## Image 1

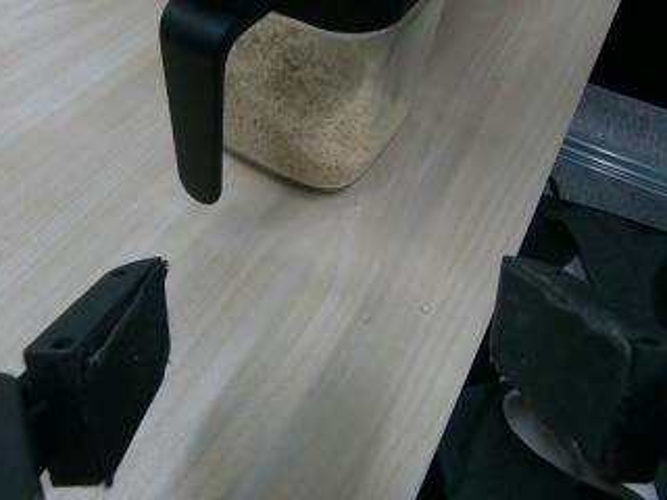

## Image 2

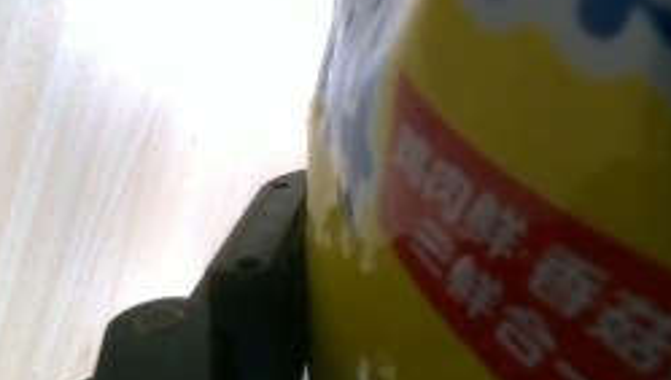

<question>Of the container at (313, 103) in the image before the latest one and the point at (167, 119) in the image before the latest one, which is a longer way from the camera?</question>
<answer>The more distant is the point at (167, 119) in the image before the latest one.</answer>
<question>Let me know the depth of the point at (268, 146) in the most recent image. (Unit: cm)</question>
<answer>The point at (268, 146) in the most recent image sits about 35.4cm away.</answer>
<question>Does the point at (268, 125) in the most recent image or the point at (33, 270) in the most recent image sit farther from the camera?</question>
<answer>It's the point at (268, 125) in the most recent image.</answer>
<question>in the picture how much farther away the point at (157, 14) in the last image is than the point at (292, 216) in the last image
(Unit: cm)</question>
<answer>That's about 12.6cm.</answer>
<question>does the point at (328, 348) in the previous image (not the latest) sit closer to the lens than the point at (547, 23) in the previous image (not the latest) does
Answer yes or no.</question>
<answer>yes</answer>
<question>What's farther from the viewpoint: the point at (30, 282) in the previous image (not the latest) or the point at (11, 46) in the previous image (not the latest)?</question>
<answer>The point at (11, 46) in the previous image (not the latest) is the farther one.</answer>
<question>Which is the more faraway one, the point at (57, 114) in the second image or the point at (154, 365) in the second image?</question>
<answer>It would be the point at (57, 114) in the second image.</answer>
